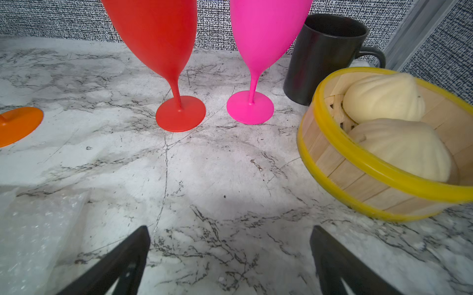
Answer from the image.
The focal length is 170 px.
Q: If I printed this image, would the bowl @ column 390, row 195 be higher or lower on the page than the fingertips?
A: higher
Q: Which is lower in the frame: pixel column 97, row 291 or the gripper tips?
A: pixel column 97, row 291
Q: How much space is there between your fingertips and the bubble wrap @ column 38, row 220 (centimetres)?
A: 20.3
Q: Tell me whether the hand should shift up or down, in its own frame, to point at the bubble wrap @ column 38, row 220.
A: down
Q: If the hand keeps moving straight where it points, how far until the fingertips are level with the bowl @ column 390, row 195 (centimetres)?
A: 4.4
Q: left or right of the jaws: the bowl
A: right
